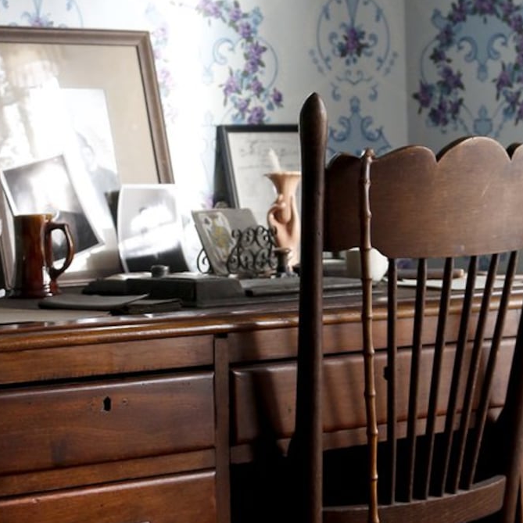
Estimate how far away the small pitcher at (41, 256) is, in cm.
266.4
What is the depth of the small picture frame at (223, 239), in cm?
285.5
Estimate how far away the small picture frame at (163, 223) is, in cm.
304.3
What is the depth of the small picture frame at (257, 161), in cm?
328.7
